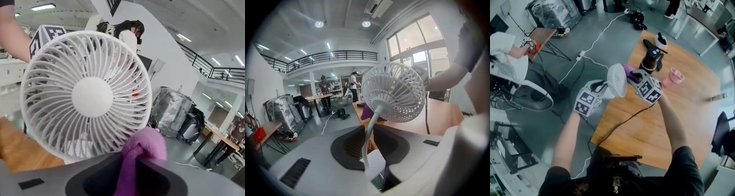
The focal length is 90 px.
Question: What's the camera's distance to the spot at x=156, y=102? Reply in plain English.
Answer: Maybe 2.14 metres.

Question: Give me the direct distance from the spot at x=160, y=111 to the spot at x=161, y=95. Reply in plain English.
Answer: Roughly 0.38 metres in a straight line.

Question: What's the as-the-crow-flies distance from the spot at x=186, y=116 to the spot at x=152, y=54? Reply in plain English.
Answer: ~2.14 metres

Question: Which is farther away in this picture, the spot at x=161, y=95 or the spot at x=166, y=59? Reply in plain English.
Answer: Farther: the spot at x=166, y=59

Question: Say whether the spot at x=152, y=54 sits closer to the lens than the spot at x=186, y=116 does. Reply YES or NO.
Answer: NO

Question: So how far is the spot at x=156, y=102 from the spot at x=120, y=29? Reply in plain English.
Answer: 1.76 metres or so.

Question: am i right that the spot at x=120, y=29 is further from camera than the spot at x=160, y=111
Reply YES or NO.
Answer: NO

